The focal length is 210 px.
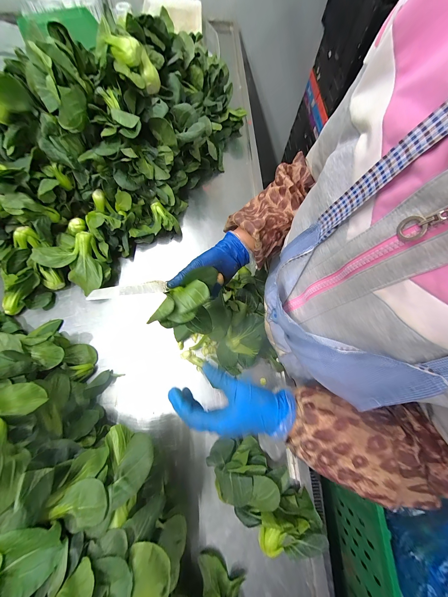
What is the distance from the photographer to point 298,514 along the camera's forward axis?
0.327 metres

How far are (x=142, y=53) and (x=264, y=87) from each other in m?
1.025

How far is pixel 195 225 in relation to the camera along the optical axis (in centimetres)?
56.1

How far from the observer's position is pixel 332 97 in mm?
919

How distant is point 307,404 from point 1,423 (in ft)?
1.194

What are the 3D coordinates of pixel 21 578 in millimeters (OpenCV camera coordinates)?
(-185, 256, 192)

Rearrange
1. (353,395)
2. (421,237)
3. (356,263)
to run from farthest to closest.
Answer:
(353,395) > (356,263) > (421,237)

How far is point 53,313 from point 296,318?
489mm

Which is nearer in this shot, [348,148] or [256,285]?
[348,148]

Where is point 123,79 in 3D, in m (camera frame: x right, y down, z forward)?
(-0.197, -0.429, 0.411)

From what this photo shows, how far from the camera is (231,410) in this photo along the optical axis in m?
0.237

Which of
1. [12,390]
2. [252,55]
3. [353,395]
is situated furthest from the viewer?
[252,55]

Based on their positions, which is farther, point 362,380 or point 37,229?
point 37,229

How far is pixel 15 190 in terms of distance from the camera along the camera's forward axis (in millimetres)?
406

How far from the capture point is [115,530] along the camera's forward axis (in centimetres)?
22.0

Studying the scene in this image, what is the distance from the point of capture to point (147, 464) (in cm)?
24.5

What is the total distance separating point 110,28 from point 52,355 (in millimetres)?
647

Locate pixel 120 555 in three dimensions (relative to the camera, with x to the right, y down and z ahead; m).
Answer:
(-0.102, 0.253, 0.208)

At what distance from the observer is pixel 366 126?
175 millimetres

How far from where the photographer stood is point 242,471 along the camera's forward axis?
318 millimetres

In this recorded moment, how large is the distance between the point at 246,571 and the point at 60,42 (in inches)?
36.59

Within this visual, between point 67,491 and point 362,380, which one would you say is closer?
point 362,380
